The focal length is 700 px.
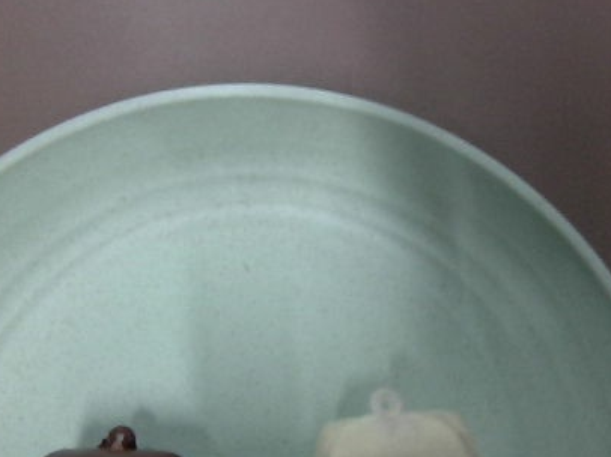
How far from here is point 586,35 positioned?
0.634ft

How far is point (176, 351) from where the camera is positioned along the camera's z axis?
18.0cm

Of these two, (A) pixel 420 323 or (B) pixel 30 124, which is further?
(B) pixel 30 124

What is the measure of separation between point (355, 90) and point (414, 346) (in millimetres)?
72

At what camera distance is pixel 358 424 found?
0.141m

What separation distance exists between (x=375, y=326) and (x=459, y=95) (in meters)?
0.068

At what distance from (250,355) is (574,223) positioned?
0.093 m

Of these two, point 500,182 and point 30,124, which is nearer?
point 500,182

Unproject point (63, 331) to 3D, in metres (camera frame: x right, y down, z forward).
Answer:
(-0.062, 0.027, 0.181)

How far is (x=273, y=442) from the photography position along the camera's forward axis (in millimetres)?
174

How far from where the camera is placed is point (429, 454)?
0.448ft

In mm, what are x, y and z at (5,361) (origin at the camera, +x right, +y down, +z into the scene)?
(-76, 34, 179)

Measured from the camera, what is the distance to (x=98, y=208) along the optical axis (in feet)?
0.595

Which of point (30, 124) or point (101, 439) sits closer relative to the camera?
point (101, 439)

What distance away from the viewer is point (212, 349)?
7.06 inches

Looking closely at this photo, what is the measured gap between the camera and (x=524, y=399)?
0.555 feet

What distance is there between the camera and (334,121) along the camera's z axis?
0.171 m

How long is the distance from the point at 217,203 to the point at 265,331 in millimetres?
36

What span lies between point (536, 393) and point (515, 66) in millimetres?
89

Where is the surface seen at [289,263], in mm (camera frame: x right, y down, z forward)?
(-4, 9, 182)

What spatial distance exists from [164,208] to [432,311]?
0.244 feet
